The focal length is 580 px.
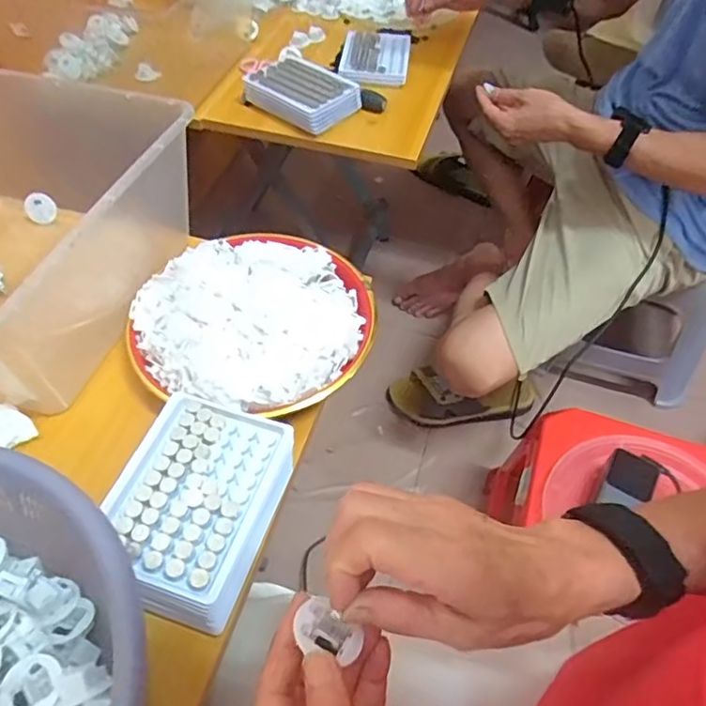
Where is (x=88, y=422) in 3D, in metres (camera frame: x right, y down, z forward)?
(-0.224, 0.059, 0.491)

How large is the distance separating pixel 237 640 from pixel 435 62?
812 mm

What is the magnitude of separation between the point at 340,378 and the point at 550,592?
0.268 m

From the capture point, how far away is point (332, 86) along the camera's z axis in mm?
759

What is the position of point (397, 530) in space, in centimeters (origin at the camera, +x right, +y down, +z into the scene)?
(1.9, 7.7, 25.0)

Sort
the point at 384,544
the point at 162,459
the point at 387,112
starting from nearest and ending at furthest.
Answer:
the point at 384,544 → the point at 162,459 → the point at 387,112

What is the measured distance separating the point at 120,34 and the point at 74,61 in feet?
0.339

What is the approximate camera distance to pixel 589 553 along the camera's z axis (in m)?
0.287

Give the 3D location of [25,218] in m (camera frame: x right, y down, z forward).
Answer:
(-0.366, -0.151, 0.647)

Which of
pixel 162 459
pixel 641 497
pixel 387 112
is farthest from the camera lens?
pixel 387 112

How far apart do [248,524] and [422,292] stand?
0.878 meters

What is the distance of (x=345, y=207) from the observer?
1.255 meters

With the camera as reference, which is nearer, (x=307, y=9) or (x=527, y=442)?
(x=527, y=442)

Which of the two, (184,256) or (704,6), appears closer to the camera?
(184,256)

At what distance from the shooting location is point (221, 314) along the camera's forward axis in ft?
1.633

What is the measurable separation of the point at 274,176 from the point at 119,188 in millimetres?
661

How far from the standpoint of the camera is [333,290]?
1.818ft

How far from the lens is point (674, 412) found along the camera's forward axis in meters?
1.088

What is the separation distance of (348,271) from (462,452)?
1.845 ft

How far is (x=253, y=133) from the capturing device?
0.768 meters

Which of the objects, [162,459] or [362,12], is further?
[362,12]

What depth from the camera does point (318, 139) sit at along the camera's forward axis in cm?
74.0

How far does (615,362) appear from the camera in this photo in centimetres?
105.9
